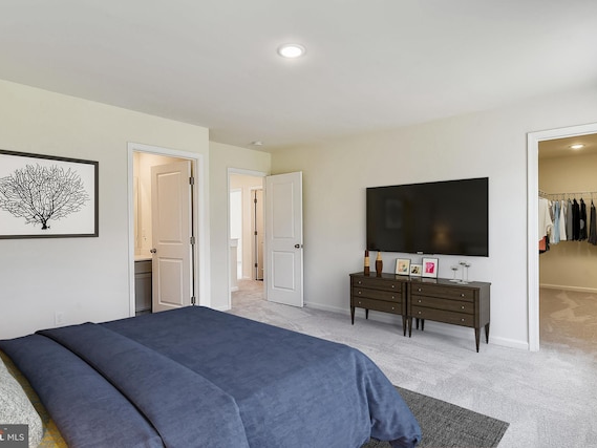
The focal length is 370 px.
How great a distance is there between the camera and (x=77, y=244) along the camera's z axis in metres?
3.47

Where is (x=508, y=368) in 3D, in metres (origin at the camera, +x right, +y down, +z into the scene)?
(1.82, 1.26, 3.27)

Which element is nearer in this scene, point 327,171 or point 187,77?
point 187,77

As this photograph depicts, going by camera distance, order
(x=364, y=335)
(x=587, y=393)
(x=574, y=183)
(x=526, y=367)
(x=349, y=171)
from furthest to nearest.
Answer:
(x=574, y=183)
(x=349, y=171)
(x=364, y=335)
(x=526, y=367)
(x=587, y=393)

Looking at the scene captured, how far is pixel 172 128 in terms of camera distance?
427 cm

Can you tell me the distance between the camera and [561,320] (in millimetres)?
4767

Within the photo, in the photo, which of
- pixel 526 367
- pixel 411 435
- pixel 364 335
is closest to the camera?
pixel 411 435

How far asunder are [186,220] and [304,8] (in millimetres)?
3126

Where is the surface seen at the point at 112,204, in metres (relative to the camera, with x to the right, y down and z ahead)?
(-1.87, -0.20, 3.71)

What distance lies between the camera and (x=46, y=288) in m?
3.26

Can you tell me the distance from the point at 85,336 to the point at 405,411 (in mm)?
1716

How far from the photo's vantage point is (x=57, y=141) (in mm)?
3336

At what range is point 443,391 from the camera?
9.15 feet

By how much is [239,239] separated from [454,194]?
5.59m

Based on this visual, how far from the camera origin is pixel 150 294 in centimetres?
538

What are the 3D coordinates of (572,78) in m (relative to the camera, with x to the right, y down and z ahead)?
(2.30, -1.22, 3.16)

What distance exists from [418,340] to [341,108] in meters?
2.61

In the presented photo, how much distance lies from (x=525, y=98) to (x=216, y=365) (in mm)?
3720

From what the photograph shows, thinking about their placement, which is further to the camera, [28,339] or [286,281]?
[286,281]

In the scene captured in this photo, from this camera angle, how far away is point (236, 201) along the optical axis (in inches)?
351

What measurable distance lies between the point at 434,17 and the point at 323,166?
3368 mm

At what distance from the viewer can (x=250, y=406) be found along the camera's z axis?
55.0 inches

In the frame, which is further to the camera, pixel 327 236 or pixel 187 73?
pixel 327 236
